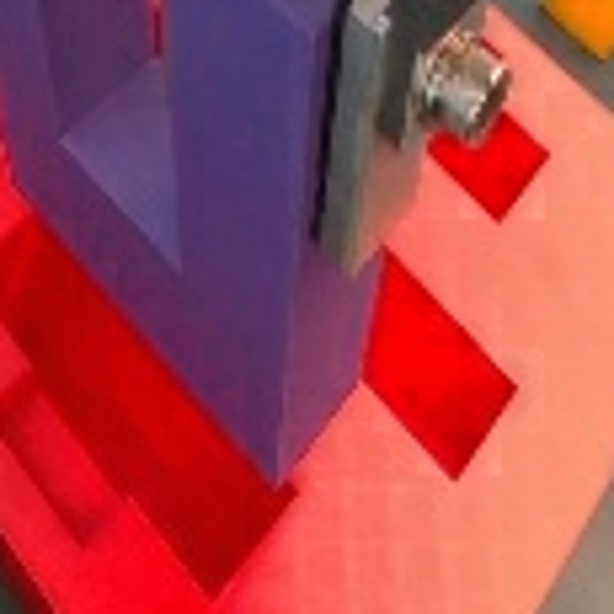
**Please verify whether the lens is less than 22 cm from point (547, 18). Answer yes or no.**
no

**Please verify whether the lens is less than 8 cm from point (349, 317). Answer yes or no.**
no

**Please verify whether the lens is less than 10 cm from point (72, 477). Answer yes or no.**
no

